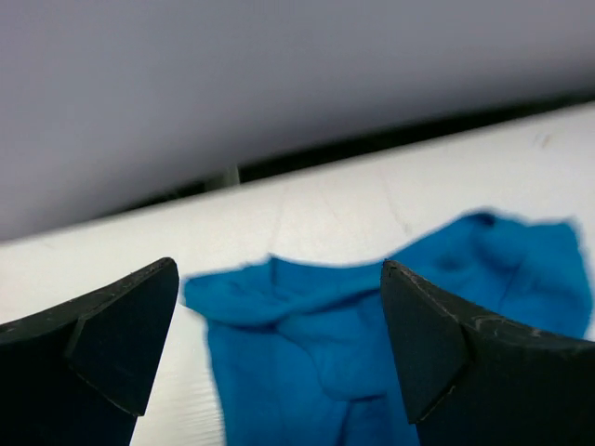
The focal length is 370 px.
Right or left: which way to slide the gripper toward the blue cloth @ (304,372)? Pretty sure it's right.
